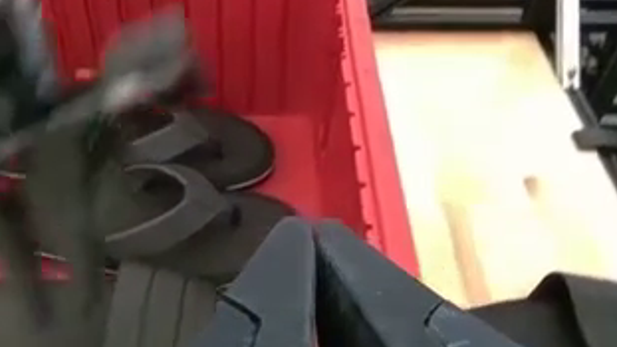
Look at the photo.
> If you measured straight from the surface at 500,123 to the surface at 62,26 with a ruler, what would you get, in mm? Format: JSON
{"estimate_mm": 488}
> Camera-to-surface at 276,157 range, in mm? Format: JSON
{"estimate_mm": 671}
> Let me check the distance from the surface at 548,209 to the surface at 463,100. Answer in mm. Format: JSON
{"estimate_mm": 168}
